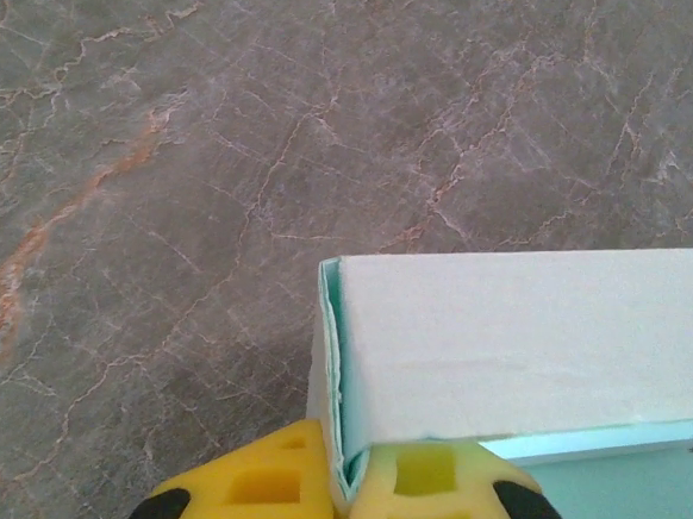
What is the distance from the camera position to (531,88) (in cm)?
24.1

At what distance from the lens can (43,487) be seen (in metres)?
0.130

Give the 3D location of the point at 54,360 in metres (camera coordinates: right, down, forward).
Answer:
(-0.088, 0.030, 0.139)

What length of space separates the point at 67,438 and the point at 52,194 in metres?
0.077

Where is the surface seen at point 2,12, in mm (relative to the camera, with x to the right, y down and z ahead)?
(-121, -87, 161)

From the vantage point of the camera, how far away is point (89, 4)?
0.566 feet

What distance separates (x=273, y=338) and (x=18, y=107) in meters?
0.117

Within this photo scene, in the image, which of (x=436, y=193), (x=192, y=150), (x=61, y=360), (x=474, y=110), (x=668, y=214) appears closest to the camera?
(x=61, y=360)

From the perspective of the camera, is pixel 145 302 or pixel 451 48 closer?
pixel 145 302

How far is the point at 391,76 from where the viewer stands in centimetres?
21.2

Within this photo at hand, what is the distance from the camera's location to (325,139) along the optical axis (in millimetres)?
192

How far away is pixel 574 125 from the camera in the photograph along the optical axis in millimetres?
245

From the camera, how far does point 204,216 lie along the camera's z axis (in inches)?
6.53

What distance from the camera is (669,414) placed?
7.6 centimetres

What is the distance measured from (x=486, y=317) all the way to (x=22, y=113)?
163 mm

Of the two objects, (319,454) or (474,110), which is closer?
(319,454)

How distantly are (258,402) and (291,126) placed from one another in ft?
0.349
